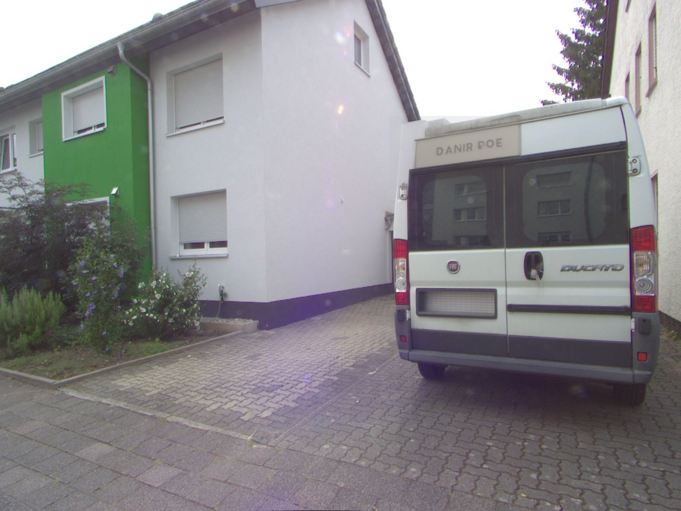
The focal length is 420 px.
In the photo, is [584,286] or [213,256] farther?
[213,256]

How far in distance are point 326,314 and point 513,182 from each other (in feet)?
21.9

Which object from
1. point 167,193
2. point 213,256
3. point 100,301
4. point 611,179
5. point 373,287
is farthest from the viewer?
point 373,287

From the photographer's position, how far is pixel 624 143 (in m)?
3.24

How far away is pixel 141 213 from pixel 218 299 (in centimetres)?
264

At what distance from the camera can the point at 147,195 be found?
30.2 ft

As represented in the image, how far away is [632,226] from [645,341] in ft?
2.60

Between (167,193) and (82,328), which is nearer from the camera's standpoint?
(82,328)

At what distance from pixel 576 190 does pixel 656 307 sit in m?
0.97

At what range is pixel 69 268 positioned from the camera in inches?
323

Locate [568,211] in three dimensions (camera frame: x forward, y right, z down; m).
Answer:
(3.38, 1.77, -0.33)

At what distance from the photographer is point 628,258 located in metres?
3.21

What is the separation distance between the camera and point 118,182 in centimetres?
917

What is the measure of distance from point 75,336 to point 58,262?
197cm

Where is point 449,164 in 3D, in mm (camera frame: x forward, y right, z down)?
(3876, 975, -795)

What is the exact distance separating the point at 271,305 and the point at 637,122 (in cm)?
619

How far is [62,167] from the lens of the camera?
10.2 metres

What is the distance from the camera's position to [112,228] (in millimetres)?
9145

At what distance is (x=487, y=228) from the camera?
3641 mm

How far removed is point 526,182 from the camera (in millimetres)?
3532

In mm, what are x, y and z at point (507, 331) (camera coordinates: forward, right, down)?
(3601, 1395, 616)

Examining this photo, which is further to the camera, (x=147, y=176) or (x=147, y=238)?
(x=147, y=176)

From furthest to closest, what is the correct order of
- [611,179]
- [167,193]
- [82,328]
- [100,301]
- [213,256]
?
[167,193], [213,256], [82,328], [100,301], [611,179]
